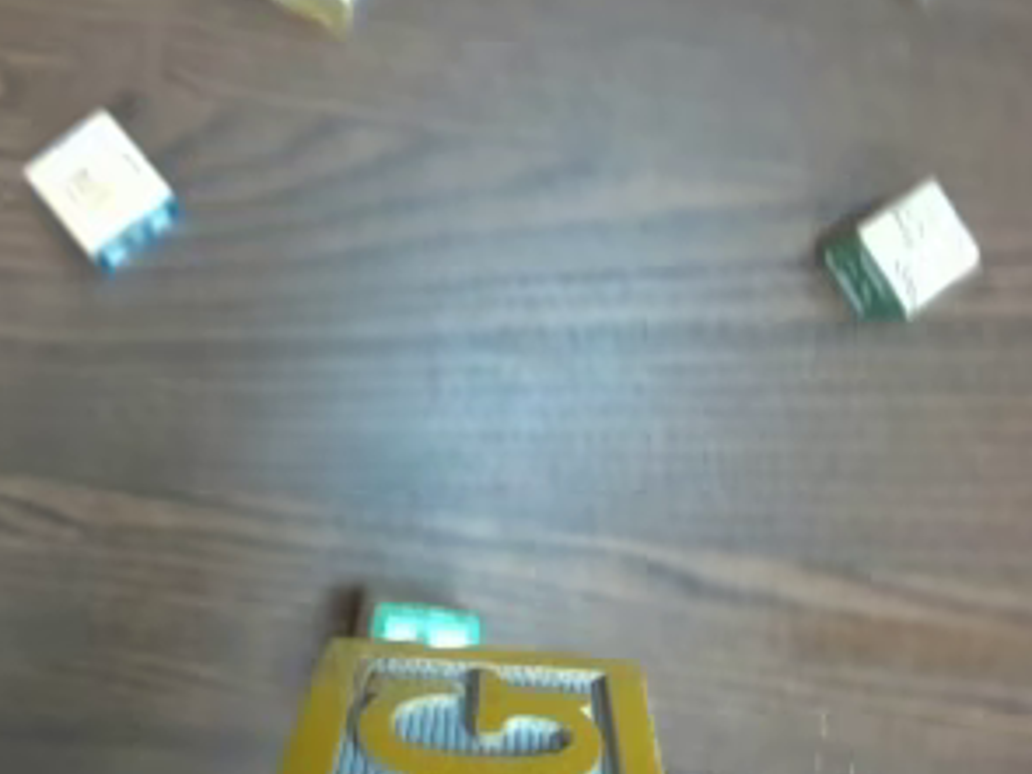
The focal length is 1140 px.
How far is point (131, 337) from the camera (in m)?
0.347
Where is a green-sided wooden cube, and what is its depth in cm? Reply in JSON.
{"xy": [900, 257], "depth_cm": 34.5}
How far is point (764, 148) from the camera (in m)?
0.372
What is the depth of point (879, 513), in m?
0.376
